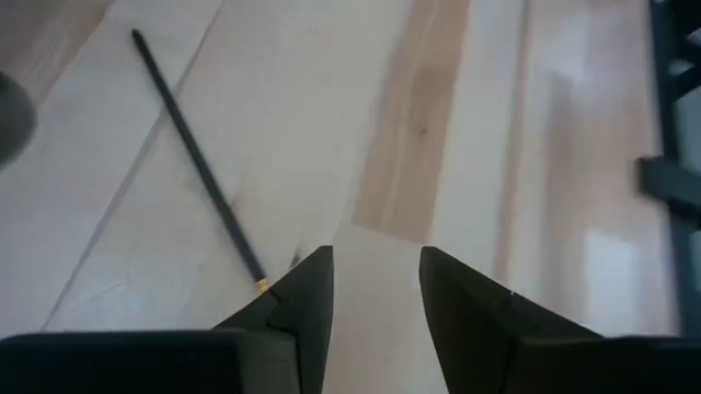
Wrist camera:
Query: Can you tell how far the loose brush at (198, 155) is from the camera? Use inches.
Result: ~6.1 in
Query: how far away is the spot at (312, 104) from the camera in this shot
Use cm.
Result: ~17.7 cm
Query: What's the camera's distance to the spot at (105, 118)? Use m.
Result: ~0.151 m
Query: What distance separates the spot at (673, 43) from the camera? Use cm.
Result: ~26.5 cm
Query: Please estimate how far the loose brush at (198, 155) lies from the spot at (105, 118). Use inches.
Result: ~1.7 in
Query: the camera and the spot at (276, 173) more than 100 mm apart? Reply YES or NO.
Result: YES
